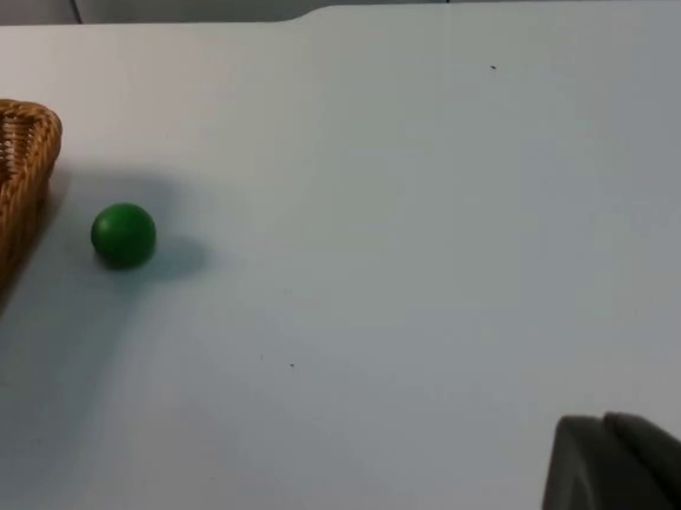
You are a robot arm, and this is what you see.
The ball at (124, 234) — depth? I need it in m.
0.478 m

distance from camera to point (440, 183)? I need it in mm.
558 mm

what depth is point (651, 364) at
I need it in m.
0.441 m

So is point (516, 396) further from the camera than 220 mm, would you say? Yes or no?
yes

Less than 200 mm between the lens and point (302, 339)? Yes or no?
no

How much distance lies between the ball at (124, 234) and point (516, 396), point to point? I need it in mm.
272 mm

